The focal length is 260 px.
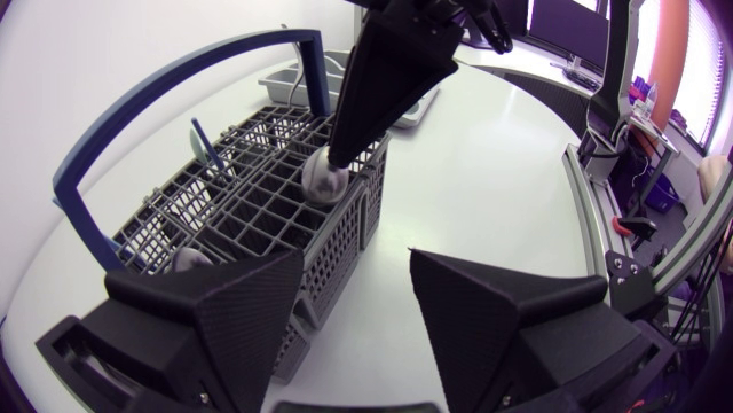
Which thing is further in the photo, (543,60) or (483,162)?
(543,60)

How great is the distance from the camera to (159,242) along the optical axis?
0.431 ft

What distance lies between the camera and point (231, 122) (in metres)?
0.491

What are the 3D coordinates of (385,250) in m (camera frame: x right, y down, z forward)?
(0.032, 0.069, 0.275)

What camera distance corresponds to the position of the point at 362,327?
0.212m

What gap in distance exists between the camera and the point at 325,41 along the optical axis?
107.1 centimetres

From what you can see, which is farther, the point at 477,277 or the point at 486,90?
the point at 486,90

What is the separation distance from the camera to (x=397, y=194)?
0.338 meters

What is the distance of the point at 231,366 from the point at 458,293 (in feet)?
0.199

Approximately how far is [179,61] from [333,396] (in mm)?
254

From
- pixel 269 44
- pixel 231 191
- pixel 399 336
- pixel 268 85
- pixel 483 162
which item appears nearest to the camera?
pixel 269 44

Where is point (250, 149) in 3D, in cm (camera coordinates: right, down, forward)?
(-9.0, -3.2, 20.6)

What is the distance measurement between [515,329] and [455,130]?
18.73 inches

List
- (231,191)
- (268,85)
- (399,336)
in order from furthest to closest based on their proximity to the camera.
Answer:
1. (268,85)
2. (399,336)
3. (231,191)

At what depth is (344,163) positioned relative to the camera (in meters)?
0.117

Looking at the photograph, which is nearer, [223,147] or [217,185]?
[217,185]

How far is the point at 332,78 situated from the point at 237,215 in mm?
448

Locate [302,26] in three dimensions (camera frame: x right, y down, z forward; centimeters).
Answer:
(-21.3, -64.4, 88.9)

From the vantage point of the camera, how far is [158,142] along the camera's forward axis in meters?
0.448

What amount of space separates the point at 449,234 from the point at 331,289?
159mm

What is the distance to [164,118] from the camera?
0.518 metres

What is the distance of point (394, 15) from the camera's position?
0.092 meters

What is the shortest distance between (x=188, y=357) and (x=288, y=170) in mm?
164
